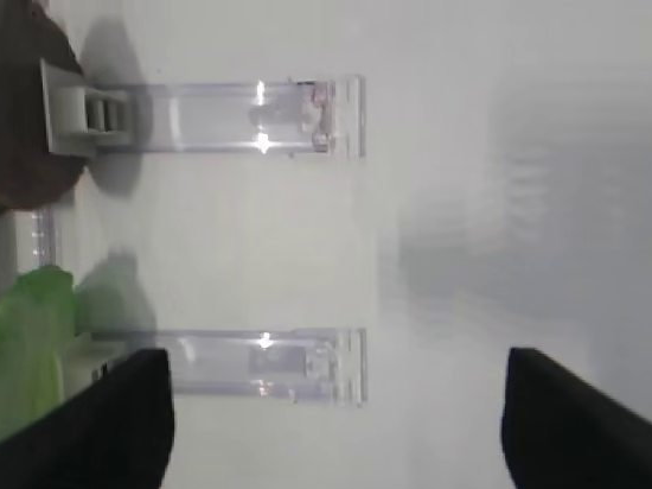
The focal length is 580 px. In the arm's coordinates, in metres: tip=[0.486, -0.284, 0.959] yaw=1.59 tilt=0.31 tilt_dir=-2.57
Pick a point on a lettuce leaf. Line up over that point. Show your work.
Lettuce leaf: at (10, 356)
Where the gripper would land: (391, 277)
Error right in the picture: about -0.152 m
Error up in the picture: about -0.027 m
Picture right, in the arm's axes = (cos(yaw), sin(yaw)) = (cos(1.59), sin(1.59)) = (-0.019, 1.000)
Picture up, in the arm's axes = (-sin(yaw), cos(yaw)) = (-1.000, -0.019)
Move = error right * picture right + error up * picture up = -0.152 * (-0.019, 1.000) + (-0.027) * (-1.000, -0.019) = (0.030, -0.151) m
New position = tip + move = (0.486, -0.284) + (0.030, -0.151) = (0.516, -0.435) m
Distance to move = sqrt(0.030^2 + (-0.151)^2) = 0.154 m
Lined up before the move (within 0.02 m)? 0.154 >= 0.02, so no
